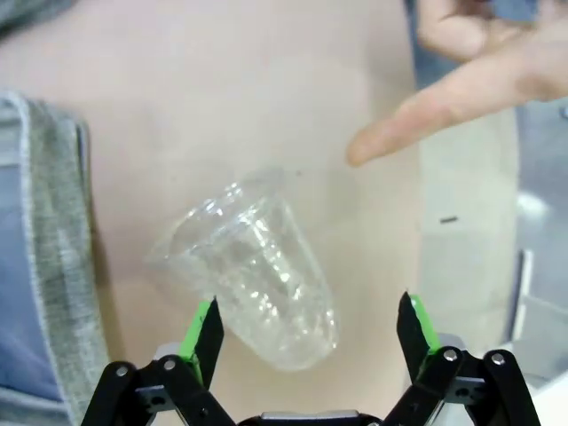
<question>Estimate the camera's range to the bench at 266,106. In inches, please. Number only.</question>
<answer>8.3</answer>
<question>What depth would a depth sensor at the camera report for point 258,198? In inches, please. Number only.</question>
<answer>8.5</answer>
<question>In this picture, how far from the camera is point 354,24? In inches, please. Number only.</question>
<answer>8.4</answer>
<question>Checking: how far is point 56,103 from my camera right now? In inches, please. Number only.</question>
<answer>7.4</answer>
